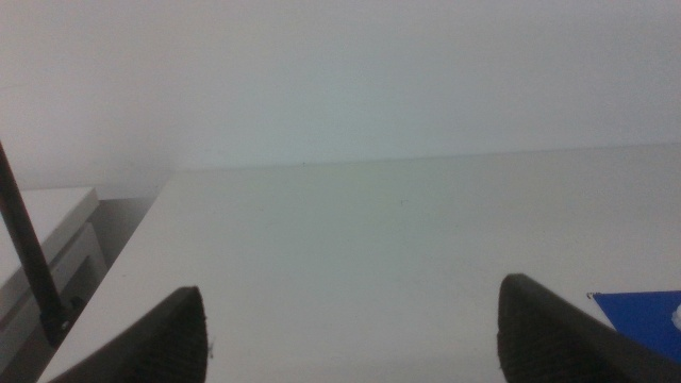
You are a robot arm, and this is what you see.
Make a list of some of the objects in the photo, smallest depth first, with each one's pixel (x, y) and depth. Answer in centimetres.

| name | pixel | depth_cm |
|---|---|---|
| blue flat object | [645, 318] | 35.4 |
| black metal pole | [54, 319] | 44.9 |
| white cabinet | [71, 248] | 56.4 |

